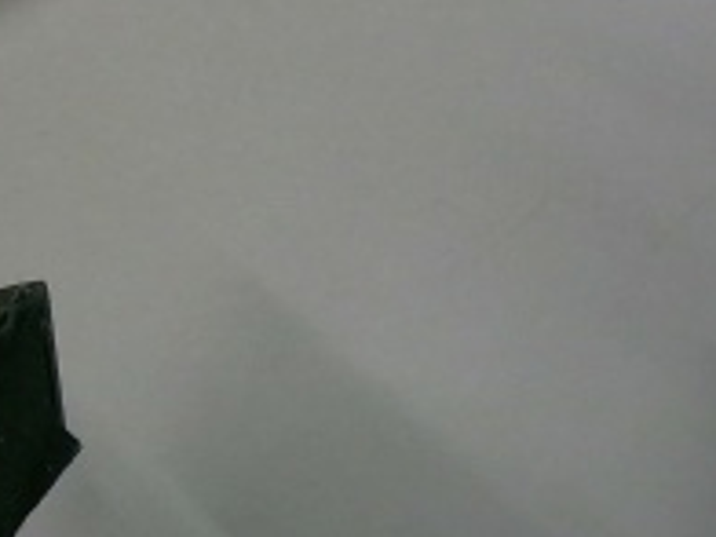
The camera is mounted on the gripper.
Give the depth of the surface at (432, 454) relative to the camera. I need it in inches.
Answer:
4
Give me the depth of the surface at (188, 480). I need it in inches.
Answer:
4
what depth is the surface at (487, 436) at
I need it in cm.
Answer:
11
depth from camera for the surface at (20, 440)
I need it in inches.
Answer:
3
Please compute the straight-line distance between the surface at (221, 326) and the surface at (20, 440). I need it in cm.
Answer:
5
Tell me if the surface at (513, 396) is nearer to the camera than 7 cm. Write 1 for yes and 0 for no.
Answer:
0
